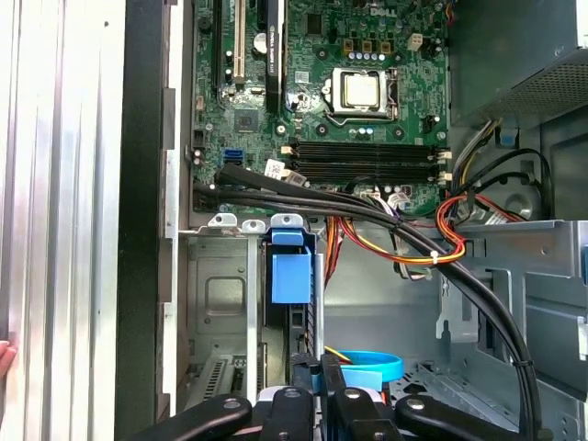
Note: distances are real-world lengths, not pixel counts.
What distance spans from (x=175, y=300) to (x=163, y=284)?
1.0cm

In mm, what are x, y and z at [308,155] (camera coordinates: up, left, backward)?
(63, -13, -333)

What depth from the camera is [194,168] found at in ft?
1.079

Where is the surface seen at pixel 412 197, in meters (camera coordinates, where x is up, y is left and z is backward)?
(0.026, -0.112, -0.347)

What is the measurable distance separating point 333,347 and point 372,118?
223 mm

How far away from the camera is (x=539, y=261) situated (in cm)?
23.5

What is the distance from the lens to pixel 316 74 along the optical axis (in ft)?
1.133

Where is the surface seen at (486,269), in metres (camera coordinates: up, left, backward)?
(-0.036, -0.157, -0.295)

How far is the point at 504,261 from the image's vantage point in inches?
10.65

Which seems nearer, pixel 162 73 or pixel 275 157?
pixel 162 73

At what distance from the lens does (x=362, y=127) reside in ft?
1.136

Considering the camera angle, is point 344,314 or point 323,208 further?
point 344,314

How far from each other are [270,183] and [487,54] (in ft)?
0.716

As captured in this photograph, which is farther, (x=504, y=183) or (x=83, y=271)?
(x=504, y=183)

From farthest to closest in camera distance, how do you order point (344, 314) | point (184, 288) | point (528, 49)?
point (344, 314), point (184, 288), point (528, 49)

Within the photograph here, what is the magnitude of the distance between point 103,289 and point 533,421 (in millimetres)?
347

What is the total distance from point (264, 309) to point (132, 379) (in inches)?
2.79

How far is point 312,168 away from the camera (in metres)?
0.333

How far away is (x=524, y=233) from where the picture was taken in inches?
9.84

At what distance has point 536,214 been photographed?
0.364 metres

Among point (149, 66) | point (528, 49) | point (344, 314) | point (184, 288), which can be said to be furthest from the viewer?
point (344, 314)

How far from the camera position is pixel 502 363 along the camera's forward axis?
27.2 centimetres

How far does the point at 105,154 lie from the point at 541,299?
375 millimetres
